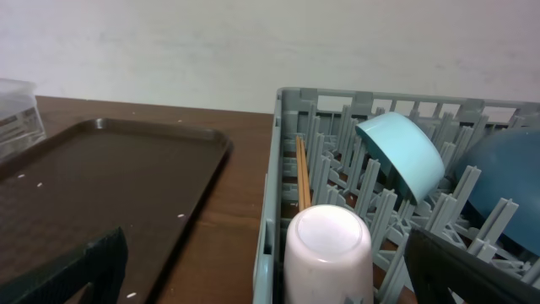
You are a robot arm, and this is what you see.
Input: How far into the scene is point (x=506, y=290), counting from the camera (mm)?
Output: About 60 mm
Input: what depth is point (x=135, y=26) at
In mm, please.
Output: About 558 mm
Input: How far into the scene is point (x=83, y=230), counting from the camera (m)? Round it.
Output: About 0.31 m
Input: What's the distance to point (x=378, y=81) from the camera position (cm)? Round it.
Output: About 56 cm
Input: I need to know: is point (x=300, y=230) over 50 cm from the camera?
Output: Nope
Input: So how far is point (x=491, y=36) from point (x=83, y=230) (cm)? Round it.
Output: About 71 cm
